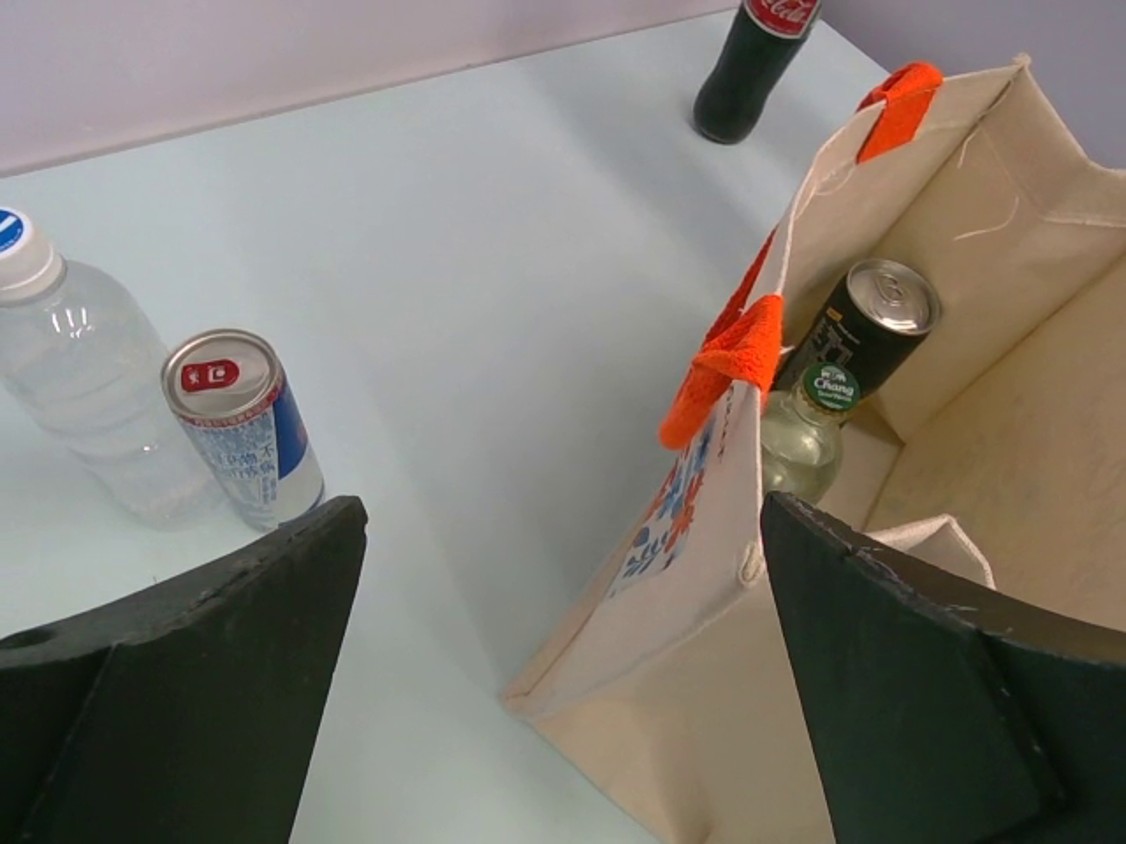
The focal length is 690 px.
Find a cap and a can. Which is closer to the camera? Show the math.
Cap: at (29, 259), depth ≈ 25.3 cm
Can: at (229, 394), depth ≈ 31.3 cm
Depths: 25.3 < 31.3
Closer: cap
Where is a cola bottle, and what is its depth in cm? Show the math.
Location: (767, 34)
Edges: (724, 50), (778, 76)
Size in pixels = √((778 − 724)² + (76 − 50)²) = 60 px
Real size ≈ 5.4 cm
Distance from the camera = focal length × real size ÷ size in pixels = 690 × 5.4 ÷ 60 = 62.1 cm
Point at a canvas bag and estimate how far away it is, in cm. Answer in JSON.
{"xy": [959, 180], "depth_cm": 35.1}
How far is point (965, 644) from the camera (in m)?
0.073
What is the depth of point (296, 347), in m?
0.487
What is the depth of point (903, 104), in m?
0.290
